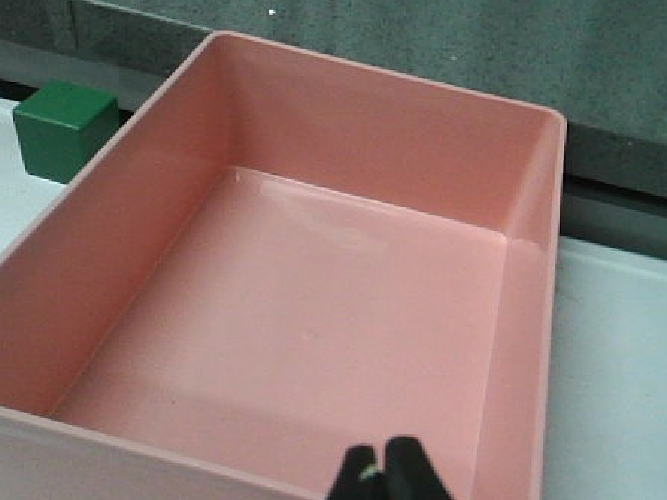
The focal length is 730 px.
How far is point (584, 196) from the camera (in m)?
0.536
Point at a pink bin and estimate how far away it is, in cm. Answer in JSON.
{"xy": [297, 269], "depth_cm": 48.2}
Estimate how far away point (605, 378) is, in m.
0.458
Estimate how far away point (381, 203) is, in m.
0.546
